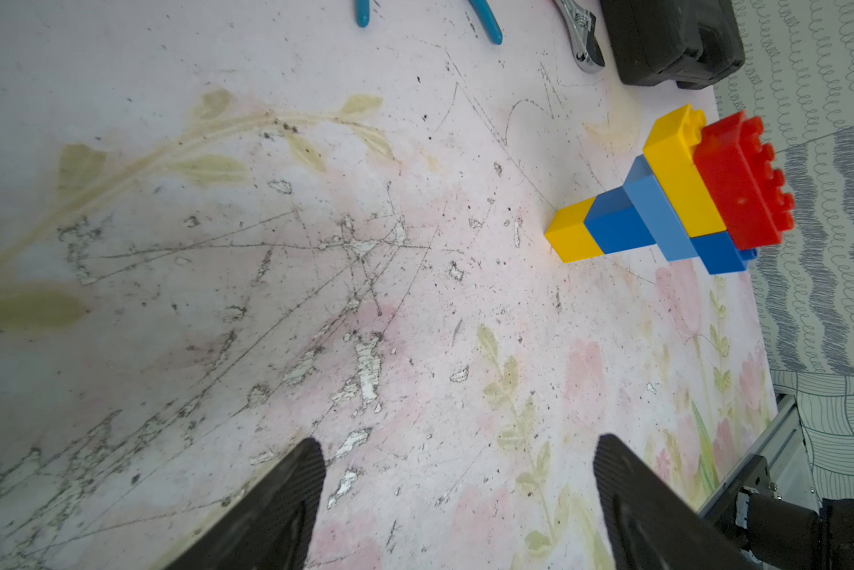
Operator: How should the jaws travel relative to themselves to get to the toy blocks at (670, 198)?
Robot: right by 4.9in, up by 1.4in and forward by 5.0in
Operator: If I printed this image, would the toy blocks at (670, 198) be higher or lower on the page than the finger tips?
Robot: higher
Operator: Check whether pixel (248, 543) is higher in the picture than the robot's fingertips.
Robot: no
